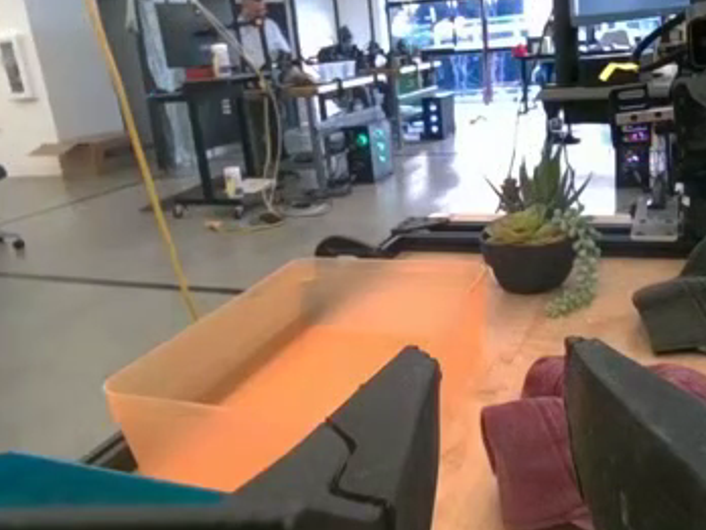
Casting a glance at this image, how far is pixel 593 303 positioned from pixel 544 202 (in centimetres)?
11.3

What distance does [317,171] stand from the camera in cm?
506.4

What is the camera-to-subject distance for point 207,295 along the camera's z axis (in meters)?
3.363

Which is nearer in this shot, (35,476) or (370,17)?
(35,476)

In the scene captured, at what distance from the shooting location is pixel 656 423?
70mm

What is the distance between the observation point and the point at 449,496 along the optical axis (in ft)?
1.246

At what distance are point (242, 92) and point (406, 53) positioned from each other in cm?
156.5

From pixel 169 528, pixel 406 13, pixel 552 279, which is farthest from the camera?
pixel 406 13

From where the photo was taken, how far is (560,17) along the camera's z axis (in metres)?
1.099

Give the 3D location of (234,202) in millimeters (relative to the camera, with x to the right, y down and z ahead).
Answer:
(-855, -466, 4967)

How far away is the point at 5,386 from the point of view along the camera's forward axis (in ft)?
8.782

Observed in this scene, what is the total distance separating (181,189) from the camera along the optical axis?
5.388 meters

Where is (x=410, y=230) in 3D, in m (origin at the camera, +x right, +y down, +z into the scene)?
(0.075, -0.044, 0.838)

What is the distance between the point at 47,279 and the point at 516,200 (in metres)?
3.762

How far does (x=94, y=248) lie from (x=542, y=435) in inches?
175.35

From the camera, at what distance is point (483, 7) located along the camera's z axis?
526.1cm

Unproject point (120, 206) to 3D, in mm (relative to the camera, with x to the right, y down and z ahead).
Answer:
(-1829, -474, 5483)

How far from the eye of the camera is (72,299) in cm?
353.3

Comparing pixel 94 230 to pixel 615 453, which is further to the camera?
pixel 94 230

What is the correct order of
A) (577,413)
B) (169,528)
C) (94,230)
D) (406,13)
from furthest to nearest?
(406,13), (94,230), (577,413), (169,528)

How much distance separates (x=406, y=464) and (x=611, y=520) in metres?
0.033

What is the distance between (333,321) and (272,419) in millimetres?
254

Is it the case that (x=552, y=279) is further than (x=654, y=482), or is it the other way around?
(x=552, y=279)
